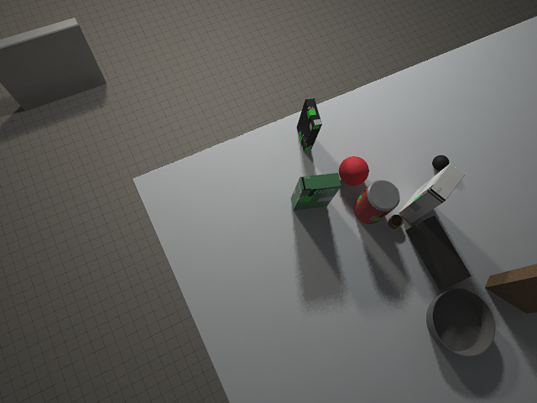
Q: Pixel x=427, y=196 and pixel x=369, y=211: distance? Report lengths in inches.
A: 4.9
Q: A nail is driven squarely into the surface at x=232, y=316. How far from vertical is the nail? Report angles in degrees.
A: 0
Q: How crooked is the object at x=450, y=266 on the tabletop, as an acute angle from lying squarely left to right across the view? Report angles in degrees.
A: 65
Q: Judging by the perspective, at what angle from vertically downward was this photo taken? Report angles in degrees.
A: 20
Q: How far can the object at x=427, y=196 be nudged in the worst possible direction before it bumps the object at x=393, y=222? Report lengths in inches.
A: 0.6
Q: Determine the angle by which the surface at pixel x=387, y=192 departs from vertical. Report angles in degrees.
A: 90
